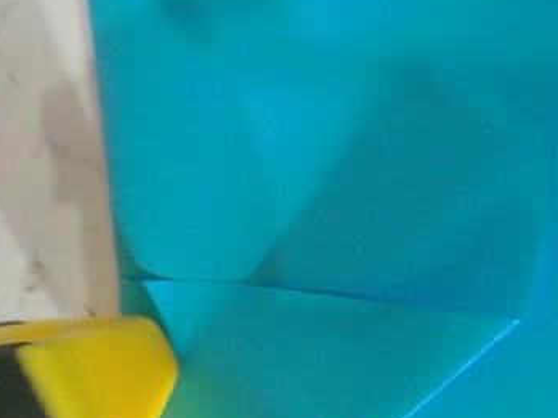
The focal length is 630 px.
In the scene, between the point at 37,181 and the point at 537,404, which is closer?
the point at 537,404

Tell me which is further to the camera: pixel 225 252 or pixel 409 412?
pixel 225 252

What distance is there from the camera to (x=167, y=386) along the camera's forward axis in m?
0.137

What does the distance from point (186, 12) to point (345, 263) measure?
2.41 inches

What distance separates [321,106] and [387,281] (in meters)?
0.033

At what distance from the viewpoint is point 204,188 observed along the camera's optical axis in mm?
133

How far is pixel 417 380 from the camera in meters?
0.109

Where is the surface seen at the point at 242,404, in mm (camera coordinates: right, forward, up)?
(-8, 131, -41)

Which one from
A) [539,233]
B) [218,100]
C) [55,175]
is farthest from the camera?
[55,175]

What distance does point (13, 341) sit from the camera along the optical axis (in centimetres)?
12.0

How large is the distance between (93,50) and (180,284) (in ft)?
0.197

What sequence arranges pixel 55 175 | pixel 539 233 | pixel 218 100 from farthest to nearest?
pixel 55 175 → pixel 218 100 → pixel 539 233

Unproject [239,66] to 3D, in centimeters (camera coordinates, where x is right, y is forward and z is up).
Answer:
(-0.8, 12.4, 2.8)

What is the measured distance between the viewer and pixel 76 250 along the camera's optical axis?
162 mm

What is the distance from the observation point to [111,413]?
0.118 metres

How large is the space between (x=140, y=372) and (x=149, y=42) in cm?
7.1

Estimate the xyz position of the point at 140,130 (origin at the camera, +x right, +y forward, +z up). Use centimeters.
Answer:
(-3.2, 14.2, 1.8)

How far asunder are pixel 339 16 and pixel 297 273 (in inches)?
1.86

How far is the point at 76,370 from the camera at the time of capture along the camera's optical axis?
4.49 inches

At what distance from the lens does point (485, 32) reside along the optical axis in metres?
0.097

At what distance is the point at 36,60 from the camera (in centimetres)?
16.2

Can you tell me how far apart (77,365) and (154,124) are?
0.055 metres

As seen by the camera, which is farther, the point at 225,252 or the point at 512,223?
the point at 225,252
